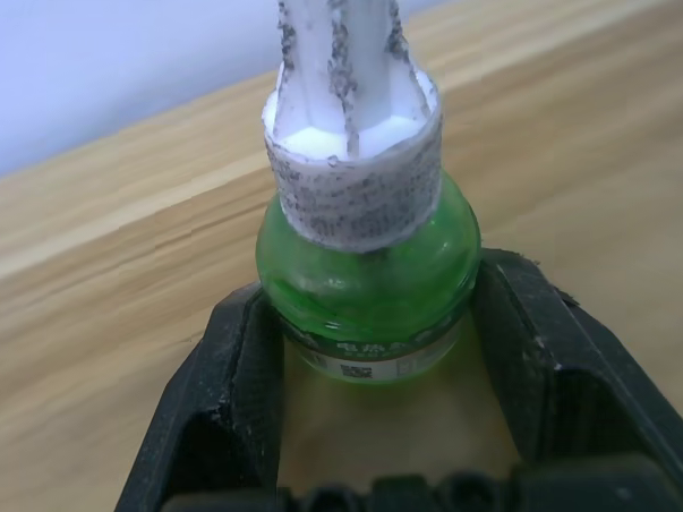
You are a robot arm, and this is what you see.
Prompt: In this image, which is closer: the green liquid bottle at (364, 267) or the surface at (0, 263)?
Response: green liquid bottle at (364, 267)

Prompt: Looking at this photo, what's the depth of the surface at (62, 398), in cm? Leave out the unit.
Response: 10.4

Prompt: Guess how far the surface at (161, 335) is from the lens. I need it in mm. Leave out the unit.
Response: 111

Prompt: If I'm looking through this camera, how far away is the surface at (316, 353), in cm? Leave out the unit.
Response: 8.2

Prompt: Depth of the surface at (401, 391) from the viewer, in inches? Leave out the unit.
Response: 3.7

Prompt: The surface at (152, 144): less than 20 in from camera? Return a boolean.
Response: True

